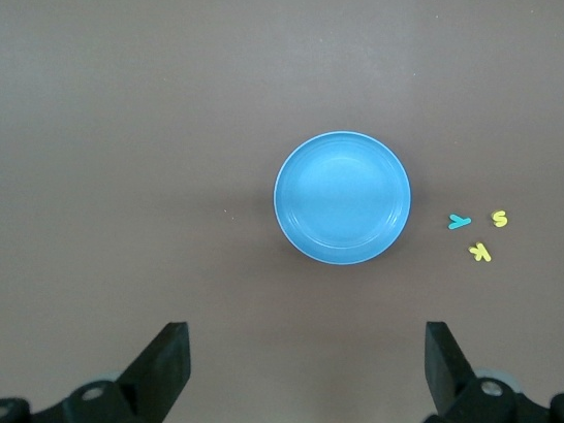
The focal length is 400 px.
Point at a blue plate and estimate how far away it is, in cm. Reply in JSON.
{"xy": [343, 190], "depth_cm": 59.8}
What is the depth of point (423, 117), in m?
0.585
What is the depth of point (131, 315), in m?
0.637
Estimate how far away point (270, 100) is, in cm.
58.2
